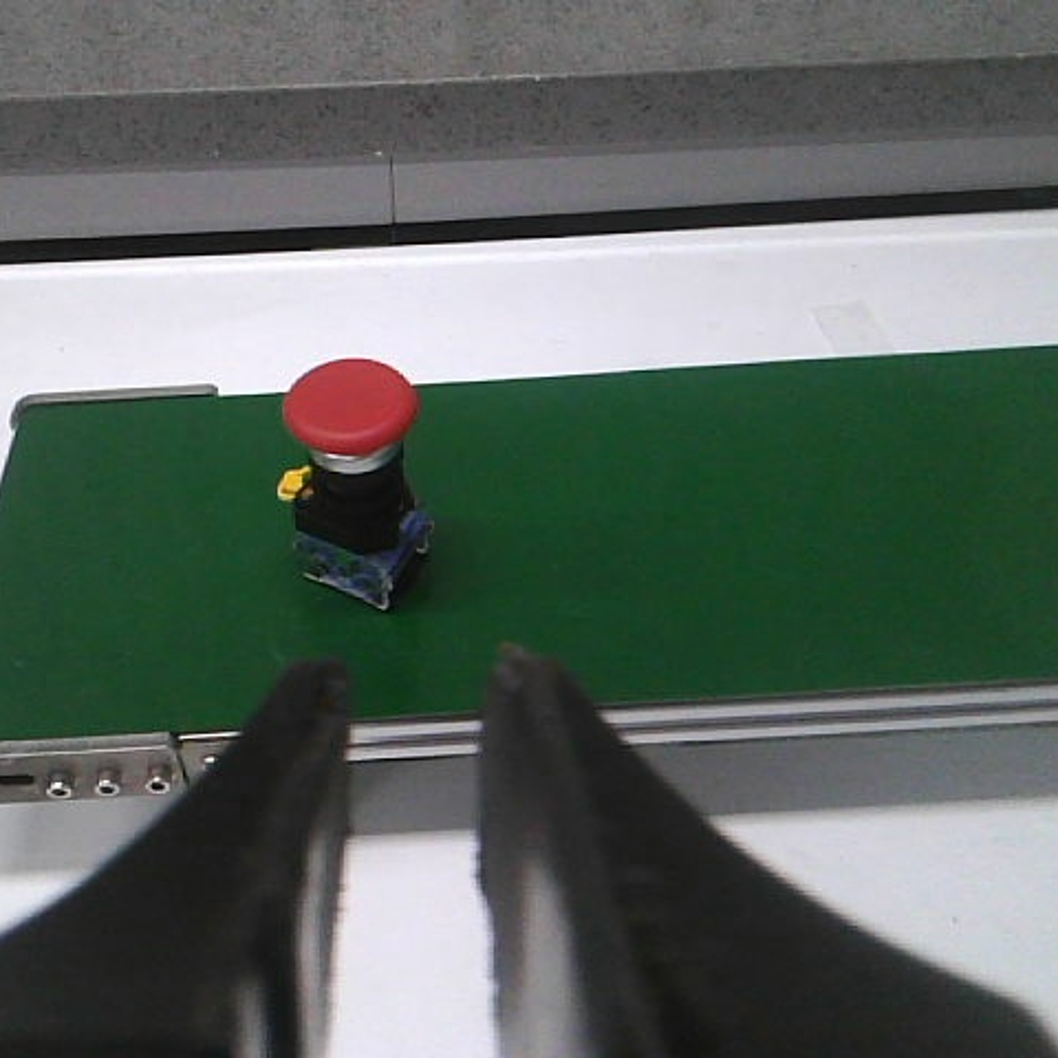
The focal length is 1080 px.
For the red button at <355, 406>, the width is 1.5 in.
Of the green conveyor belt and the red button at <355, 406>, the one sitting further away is the green conveyor belt.
